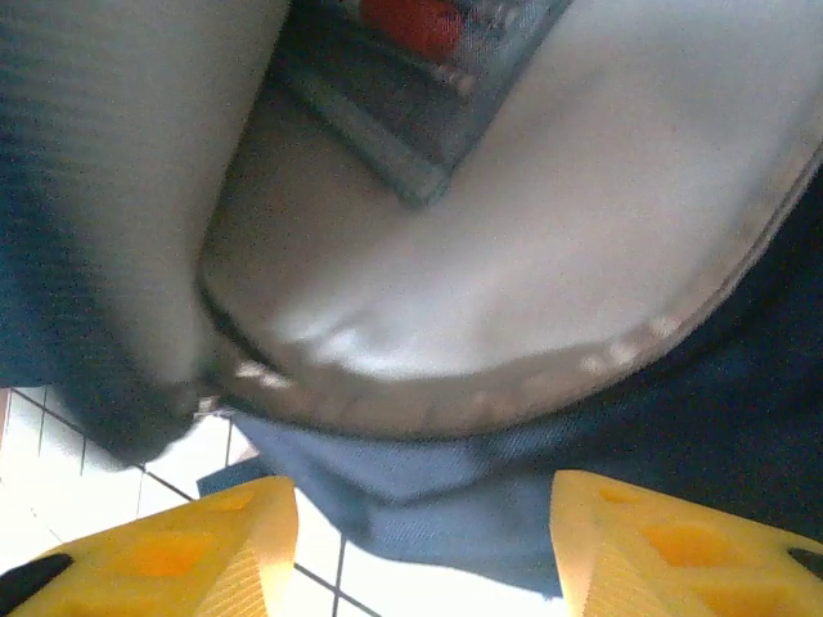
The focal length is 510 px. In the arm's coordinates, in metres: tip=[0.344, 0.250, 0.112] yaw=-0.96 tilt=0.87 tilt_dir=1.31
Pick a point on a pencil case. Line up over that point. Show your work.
Pencil case: pixel (425, 31)
Where the gripper would land: (576, 457)
Offset right in the image ≈ -0.012 m
Offset up in the image ≈ 0.115 m
Image right, in the arm's axes = (cos(yaw), sin(yaw)) = (cos(-0.96), sin(-0.96)) = (0.574, -0.819)
Image up, in the arm's axes = (-sin(yaw), cos(yaw)) = (0.819, 0.574)
Move = offset right × image right + offset up × image up = -0.012 × (0.574, -0.819) + 0.115 × (0.819, 0.574) = (0.087, 0.076) m
Goal = tip + move = (0.344, 0.250) + (0.087, 0.076) = (0.431, 0.326) m
Distance to move = √(0.087² + 0.076²) = 0.116 m
Lined up before moving (within 0.02 m)? 0.116 ≥ 0.02, so no
